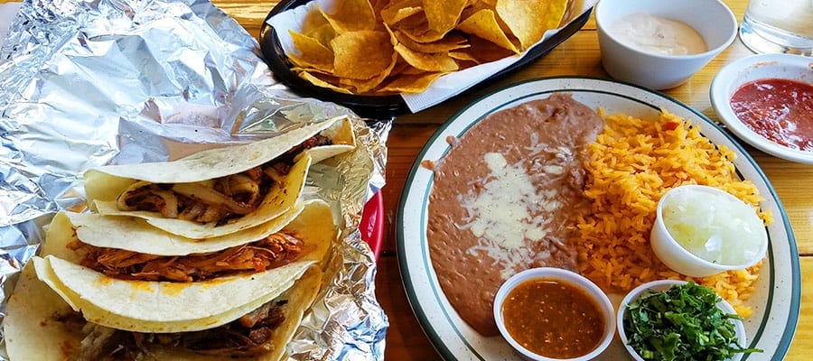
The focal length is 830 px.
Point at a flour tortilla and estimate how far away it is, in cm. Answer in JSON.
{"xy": [184, 245], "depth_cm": 44.3}
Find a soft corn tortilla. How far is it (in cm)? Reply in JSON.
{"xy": [175, 295], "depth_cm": 42.4}
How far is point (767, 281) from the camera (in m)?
0.486
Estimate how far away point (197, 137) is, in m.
0.535
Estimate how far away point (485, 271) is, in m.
0.491
